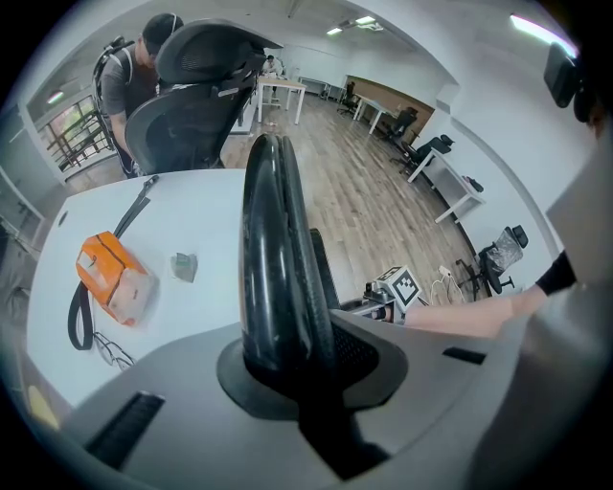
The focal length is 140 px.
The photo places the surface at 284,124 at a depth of 2.26 m.
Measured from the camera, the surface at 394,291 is 0.24 m away.
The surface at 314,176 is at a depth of 1.62 m.
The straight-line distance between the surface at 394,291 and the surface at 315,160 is 1.99 m.
